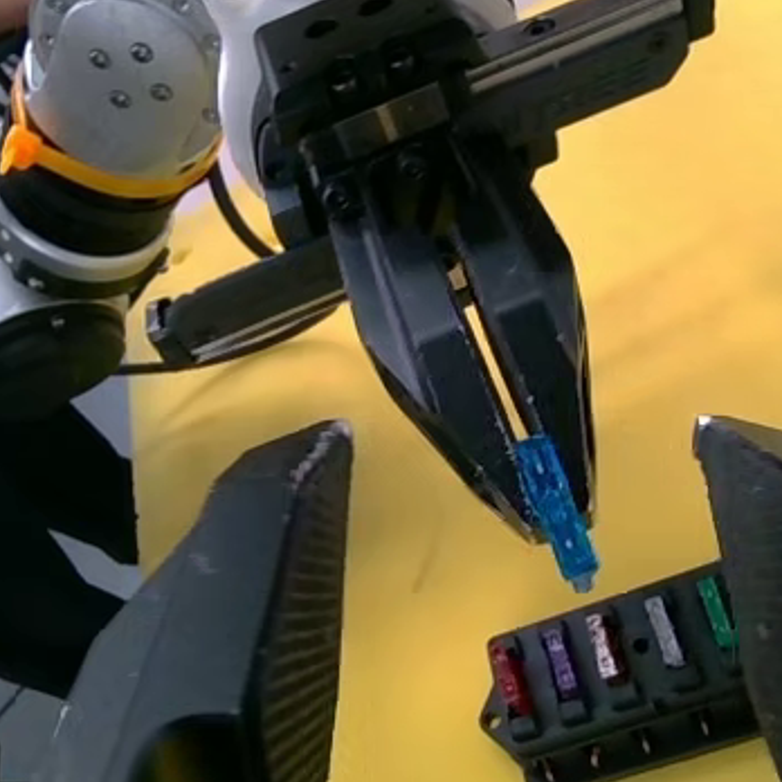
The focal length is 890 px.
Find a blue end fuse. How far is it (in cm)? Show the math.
Location: (544, 479)
Edge pixels: (528, 439), (585, 591)
Apparent size = √((585 − 528)² + (591 − 439)²) = 162 px
Actual size ≈ 2.0 cm
Distance = focal length × actual size ÷ apparent size = 890 × 2.0 ÷ 162 = 11.0 cm
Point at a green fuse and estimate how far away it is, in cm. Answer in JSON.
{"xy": [713, 614], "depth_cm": 24.2}
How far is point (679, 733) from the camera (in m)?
0.243
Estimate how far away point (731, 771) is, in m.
0.246
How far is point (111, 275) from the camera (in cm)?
30.7
